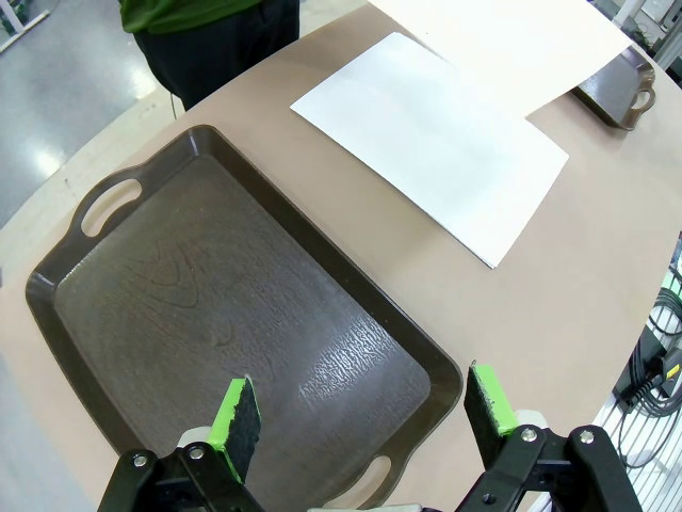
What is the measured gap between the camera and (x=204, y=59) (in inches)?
23.35

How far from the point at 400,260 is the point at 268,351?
15.6 centimetres

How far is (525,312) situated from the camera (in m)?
0.373

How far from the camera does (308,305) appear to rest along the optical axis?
0.360 m

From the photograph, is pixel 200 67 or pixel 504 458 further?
pixel 200 67

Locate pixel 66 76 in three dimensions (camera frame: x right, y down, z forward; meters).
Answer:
(-1.452, -0.983, 1.517)

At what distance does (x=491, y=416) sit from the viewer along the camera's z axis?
0.101 m

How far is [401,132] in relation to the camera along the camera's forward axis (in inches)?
16.87

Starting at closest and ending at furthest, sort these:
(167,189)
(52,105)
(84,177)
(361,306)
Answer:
(361,306), (167,189), (84,177), (52,105)

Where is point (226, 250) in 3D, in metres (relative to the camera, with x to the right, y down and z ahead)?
(-0.112, -0.011, 0.372)

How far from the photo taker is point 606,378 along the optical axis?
354 mm

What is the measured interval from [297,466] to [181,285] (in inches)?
8.07

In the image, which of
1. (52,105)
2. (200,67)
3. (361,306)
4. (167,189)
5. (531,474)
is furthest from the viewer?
(52,105)

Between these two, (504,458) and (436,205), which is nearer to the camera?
(504,458)

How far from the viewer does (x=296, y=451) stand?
31.8cm

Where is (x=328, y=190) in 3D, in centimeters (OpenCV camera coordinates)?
(-1.1, -7.4, 40.1)

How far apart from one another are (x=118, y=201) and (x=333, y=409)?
12.50 inches

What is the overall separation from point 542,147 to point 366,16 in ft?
1.040

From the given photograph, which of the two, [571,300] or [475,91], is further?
[475,91]

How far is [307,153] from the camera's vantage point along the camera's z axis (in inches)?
16.28

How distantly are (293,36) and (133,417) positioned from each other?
29.13 inches

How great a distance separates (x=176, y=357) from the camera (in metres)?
0.337

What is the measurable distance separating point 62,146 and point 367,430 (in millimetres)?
1798
